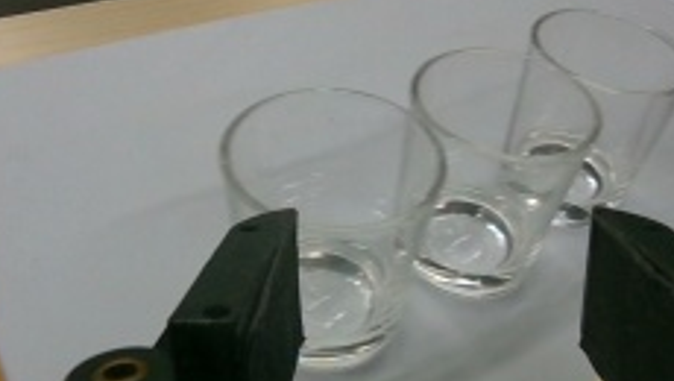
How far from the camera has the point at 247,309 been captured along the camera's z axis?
0.074 meters

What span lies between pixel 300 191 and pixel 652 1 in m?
0.415

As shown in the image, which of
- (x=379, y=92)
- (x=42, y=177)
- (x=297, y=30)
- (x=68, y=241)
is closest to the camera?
(x=68, y=241)

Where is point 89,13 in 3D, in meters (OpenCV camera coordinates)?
(-0.176, -0.127, 0.475)

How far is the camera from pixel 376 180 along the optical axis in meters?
0.264

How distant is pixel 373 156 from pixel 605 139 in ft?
0.340

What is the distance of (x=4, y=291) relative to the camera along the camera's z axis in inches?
10.53

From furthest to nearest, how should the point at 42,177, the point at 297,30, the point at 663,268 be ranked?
the point at 297,30 → the point at 42,177 → the point at 663,268

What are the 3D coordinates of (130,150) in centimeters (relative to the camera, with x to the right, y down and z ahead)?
(-10.5, -2.0, 33.6)

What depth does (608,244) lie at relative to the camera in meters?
0.091

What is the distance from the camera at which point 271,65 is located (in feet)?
1.322

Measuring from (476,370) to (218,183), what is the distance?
0.509 ft

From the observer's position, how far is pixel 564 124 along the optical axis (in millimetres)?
259

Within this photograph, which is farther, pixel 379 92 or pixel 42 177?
pixel 379 92

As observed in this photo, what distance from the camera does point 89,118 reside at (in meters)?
0.354

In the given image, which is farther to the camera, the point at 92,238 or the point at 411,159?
the point at 92,238

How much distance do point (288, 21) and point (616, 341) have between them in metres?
0.390

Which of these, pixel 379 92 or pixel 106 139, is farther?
pixel 379 92

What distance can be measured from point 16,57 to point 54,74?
63mm

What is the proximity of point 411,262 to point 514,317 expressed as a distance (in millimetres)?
77

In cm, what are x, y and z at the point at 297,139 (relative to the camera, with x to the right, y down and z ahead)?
(-1.4, -1.9, 24.2)

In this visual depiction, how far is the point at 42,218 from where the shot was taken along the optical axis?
0.979ft

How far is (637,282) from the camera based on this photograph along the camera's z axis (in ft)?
0.270
